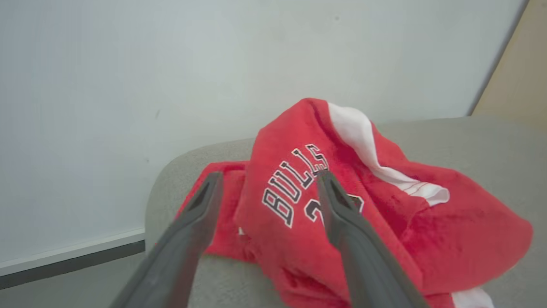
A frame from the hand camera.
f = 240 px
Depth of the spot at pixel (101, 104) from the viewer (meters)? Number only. 0.377
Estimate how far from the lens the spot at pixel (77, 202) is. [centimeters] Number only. 43.0
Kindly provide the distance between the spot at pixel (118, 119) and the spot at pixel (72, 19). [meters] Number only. 0.143
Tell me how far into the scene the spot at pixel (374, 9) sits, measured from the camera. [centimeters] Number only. 48.3
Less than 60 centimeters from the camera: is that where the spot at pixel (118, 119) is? Yes.
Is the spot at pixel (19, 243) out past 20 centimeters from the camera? Yes.
